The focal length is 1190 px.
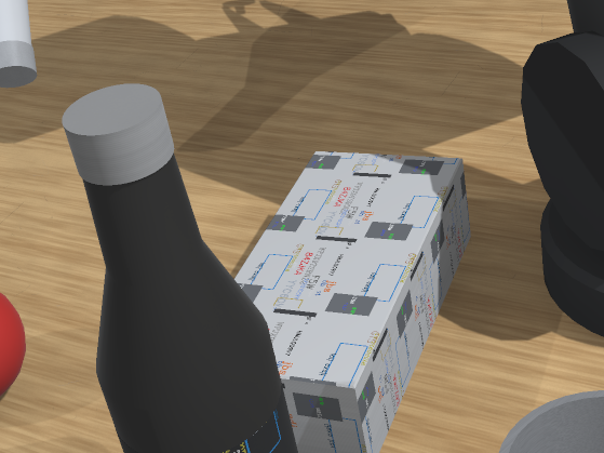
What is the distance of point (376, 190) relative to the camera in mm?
615

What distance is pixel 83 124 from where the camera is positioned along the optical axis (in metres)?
0.341

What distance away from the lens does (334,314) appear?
1.765 ft

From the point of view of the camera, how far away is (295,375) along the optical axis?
0.508 m

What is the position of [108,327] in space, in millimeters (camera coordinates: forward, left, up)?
(377, 62, -32)

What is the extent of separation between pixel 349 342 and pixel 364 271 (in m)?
0.050

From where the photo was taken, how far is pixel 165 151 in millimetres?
348

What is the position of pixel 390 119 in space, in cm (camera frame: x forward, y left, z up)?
(77.7, -5.8, 7.0)

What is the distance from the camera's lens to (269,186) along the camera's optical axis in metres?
0.735

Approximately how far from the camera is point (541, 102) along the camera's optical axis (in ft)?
1.833

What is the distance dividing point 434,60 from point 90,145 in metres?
0.528

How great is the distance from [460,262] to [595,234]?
4.09 inches

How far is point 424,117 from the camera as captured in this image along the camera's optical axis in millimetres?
772

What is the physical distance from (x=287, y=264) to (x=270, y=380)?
0.184m

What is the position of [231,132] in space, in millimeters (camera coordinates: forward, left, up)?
(799, 47, 63)

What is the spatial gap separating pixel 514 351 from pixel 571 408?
18.8 centimetres

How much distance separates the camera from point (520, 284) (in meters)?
0.616
